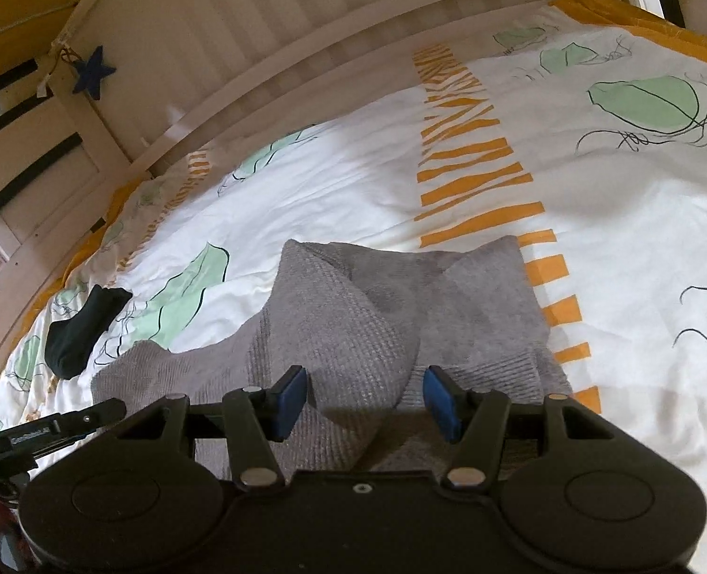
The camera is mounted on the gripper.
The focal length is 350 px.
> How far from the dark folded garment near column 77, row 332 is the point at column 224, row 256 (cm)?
37.5
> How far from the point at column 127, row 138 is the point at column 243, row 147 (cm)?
68.6
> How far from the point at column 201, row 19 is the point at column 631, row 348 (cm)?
130.1
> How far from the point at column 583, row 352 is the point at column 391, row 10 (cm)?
98.6
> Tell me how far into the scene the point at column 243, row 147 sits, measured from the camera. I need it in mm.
952
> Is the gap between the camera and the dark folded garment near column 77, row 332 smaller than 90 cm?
Yes
